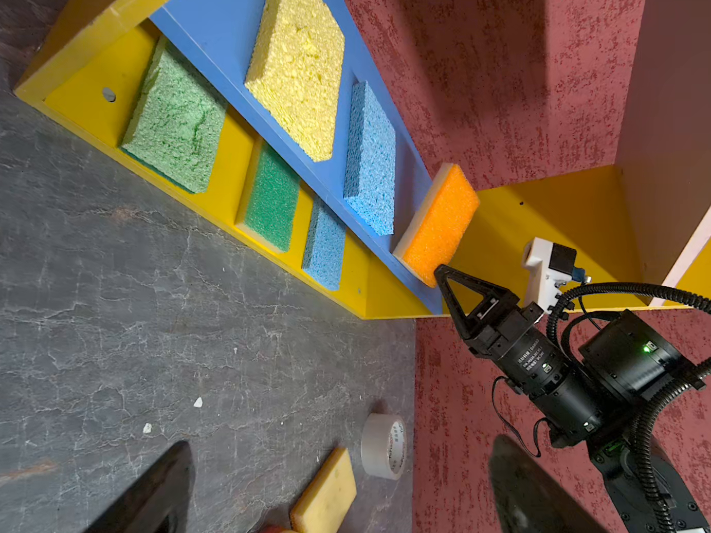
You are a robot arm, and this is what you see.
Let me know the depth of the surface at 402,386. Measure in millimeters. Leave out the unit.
762
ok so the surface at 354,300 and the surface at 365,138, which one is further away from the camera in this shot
surface at 354,300
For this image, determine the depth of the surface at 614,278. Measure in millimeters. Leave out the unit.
459
